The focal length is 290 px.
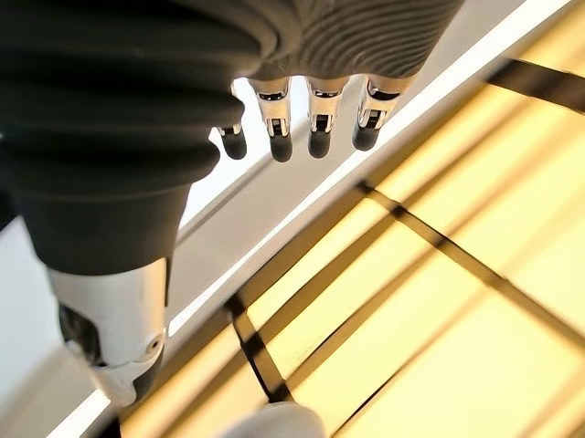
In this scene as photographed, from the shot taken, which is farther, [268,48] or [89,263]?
[89,263]

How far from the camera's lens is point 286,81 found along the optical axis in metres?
0.139

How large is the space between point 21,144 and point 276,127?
116 millimetres

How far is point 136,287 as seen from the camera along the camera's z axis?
0.189m

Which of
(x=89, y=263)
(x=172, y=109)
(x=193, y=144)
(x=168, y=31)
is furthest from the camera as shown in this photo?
(x=89, y=263)

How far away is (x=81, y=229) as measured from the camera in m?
0.153

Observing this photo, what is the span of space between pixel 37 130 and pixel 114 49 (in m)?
0.080

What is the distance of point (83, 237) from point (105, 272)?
27 millimetres

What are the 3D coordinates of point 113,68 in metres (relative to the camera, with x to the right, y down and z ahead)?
(-0.043, -0.043, 0.076)

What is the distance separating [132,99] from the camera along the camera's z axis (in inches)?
3.42

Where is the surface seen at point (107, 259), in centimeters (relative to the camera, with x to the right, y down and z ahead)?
(-10.0, 1.6, 16.8)

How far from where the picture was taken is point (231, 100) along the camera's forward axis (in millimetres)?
92

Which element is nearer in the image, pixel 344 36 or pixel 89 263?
pixel 344 36

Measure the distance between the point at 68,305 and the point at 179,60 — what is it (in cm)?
20.3

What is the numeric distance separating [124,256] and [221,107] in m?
0.128

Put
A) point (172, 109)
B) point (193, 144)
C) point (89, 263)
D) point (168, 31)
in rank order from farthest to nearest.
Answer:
1. point (89, 263)
2. point (193, 144)
3. point (172, 109)
4. point (168, 31)

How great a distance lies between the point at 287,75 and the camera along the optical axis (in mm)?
115

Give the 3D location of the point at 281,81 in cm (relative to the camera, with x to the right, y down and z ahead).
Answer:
(0.1, -6.7, 12.9)

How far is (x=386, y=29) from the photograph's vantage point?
3.37 inches

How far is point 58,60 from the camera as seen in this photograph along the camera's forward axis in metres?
0.073

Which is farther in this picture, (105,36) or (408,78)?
(408,78)

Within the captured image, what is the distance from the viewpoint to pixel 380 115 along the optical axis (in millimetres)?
182

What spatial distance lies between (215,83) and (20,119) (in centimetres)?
9.7
